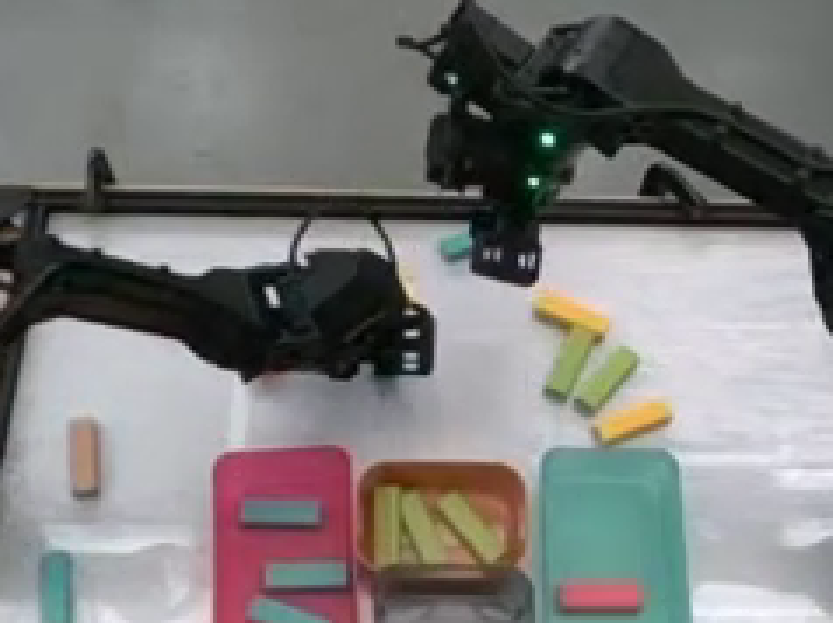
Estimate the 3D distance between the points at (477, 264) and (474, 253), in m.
0.010
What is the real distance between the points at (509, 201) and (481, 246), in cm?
5.1
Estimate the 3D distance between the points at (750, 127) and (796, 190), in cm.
5.3
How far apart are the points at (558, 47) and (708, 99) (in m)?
0.118
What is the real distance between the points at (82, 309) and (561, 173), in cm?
37.4
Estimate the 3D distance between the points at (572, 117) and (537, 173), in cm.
10.7
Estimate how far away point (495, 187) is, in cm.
89.1
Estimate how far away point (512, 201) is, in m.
0.910
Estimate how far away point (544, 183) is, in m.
0.877
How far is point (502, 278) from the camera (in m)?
0.897
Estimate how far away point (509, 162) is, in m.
0.861
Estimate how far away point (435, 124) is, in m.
0.892
